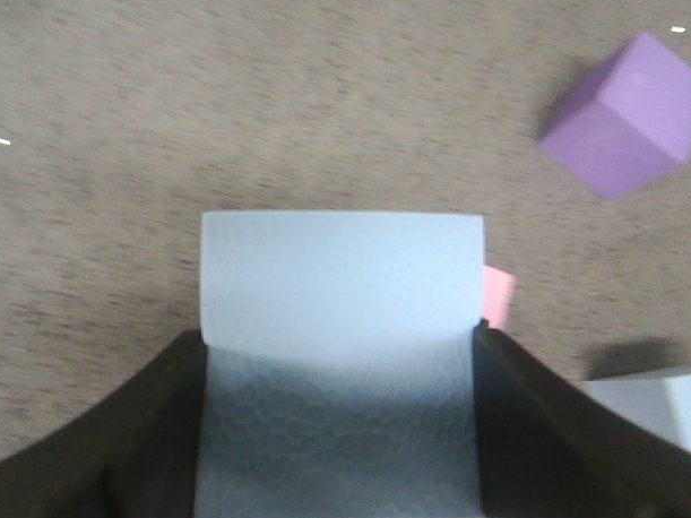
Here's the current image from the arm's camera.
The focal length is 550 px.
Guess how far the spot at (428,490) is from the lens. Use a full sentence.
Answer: The distance between the camera and the spot at (428,490) comes out to 4.3 inches.
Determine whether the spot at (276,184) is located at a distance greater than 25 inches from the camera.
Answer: Nope.
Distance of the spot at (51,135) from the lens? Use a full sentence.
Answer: The z-distance from the camera to the spot at (51,135) is 9.1 inches.
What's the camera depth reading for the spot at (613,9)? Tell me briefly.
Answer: The spot at (613,9) sits 16.6 inches from the camera.
